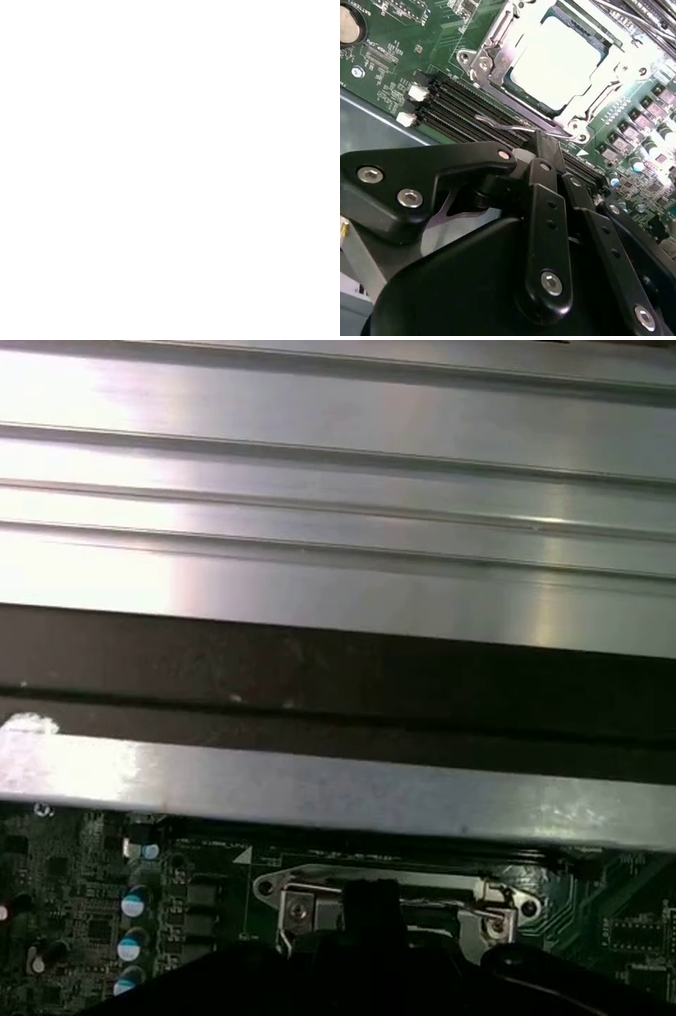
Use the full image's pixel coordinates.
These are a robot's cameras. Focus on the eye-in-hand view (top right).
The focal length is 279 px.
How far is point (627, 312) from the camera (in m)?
0.065
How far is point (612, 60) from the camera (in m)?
0.162
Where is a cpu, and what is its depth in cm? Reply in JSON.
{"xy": [559, 62], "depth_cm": 16.2}
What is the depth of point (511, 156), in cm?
11.9
